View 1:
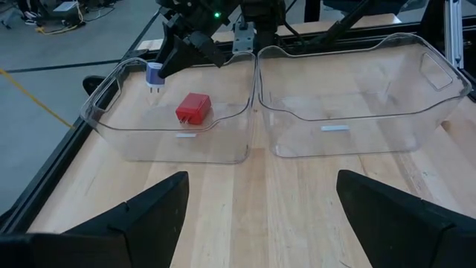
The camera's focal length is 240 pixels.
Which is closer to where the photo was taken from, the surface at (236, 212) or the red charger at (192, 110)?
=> the surface at (236, 212)
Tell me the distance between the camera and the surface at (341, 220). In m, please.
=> approx. 0.300 m
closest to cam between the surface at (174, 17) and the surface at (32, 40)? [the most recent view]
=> the surface at (174, 17)
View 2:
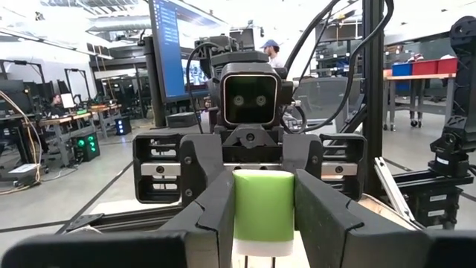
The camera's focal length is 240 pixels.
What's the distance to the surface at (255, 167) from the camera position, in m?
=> approx. 0.186 m
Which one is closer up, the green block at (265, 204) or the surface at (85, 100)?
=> the green block at (265, 204)
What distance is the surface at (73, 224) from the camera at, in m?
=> approx. 0.553 m
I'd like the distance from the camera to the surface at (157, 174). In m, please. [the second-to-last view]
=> approx. 0.390 m
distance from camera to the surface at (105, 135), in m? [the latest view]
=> approx. 5.457 m
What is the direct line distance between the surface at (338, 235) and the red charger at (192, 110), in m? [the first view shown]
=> approx. 0.305 m
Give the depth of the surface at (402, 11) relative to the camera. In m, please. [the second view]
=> approx. 4.514 m
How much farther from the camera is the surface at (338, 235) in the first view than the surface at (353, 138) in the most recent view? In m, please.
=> 0.096 m
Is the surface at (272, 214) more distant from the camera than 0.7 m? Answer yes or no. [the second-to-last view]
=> no
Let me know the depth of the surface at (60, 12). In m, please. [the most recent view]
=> approx. 5.106 m
